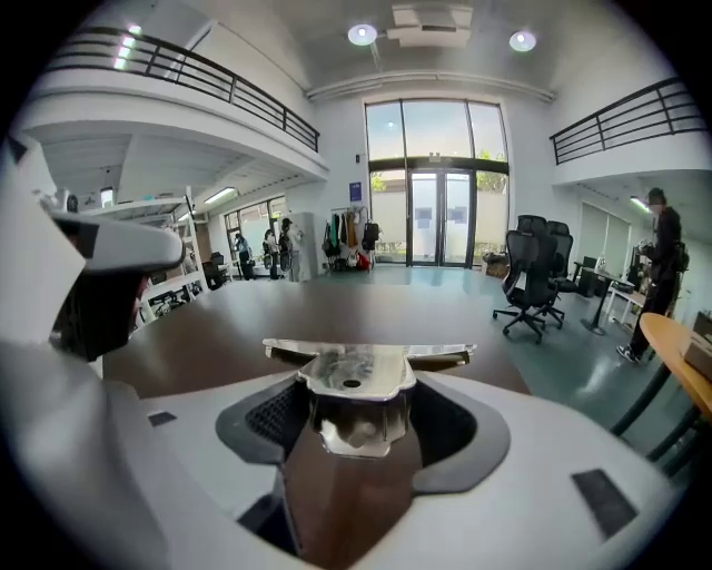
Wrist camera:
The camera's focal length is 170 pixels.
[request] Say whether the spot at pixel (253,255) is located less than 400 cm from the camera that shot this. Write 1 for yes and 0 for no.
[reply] 0
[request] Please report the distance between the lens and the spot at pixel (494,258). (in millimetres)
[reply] roughly 3303 mm
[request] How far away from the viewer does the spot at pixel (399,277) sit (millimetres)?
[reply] roughly 3600 mm
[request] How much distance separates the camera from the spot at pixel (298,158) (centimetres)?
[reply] roughly 279.0 cm
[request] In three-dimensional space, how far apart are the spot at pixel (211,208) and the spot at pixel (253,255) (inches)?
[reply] roughly 110.0 in
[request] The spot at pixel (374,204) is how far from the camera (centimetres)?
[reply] roughly 415.6 cm
